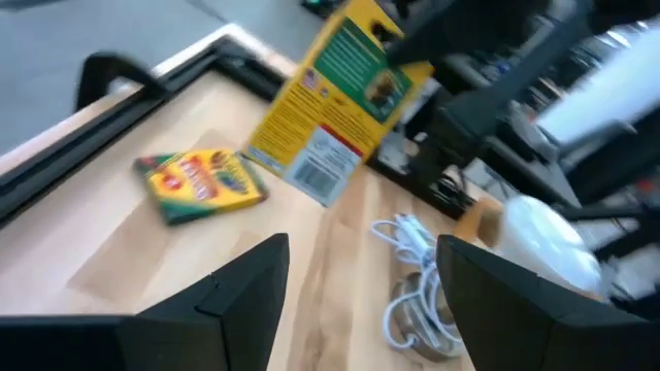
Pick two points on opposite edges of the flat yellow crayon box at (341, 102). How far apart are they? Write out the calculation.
Actual size ≈ 11.5 cm
Opposite edges: (286, 182), (395, 24)
Size in pixels = sqrt((395 - 286)^2 + (182 - 24)^2) = 192 px
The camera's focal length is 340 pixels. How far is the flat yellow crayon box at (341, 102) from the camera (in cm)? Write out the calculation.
Distance = focal length * actual size / size in pixels = 340 * 11.5 / 192 = 20.4 cm
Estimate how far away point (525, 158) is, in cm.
84.4
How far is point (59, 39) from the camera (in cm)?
145.9
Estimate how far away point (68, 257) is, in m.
0.226
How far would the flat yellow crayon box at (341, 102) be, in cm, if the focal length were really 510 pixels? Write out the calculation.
Distance = focal length * actual size / size in pixels = 510 * 11.5 / 192 = 30.5 cm
